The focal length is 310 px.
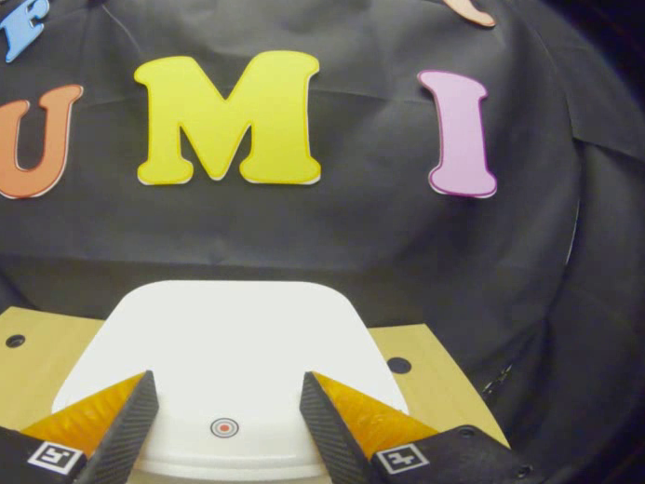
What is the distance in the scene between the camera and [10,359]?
29.0cm

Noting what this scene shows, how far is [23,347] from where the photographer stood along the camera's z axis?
1.111 feet

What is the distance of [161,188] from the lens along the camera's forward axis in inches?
18.69

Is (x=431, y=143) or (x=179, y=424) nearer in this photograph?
(x=179, y=424)

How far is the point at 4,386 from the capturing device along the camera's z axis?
22.5 centimetres

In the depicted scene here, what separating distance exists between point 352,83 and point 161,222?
47.4cm

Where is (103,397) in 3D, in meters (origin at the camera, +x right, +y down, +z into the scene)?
(-0.092, 0.081, 0.088)

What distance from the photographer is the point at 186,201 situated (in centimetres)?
49.0

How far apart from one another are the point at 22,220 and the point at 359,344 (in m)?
0.723

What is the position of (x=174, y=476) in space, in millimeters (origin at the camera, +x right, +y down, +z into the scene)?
(-57, 126, 83)

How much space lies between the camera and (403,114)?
504mm

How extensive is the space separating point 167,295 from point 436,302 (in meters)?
0.612

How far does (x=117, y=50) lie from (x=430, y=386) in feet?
3.257

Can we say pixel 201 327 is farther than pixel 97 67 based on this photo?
No

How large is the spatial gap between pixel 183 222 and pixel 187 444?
0.465m

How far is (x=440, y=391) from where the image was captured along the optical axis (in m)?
0.479

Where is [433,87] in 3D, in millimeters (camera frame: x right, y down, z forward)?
(249, -338, 481)

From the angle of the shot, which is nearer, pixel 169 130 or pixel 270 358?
pixel 270 358

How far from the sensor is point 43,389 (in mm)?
275

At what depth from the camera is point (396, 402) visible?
0.501 feet

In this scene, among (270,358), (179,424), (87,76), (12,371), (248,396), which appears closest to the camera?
(179,424)

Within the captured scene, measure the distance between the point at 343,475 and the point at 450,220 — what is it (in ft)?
1.903

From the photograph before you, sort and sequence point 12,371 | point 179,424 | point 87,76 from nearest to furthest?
1. point 179,424
2. point 12,371
3. point 87,76
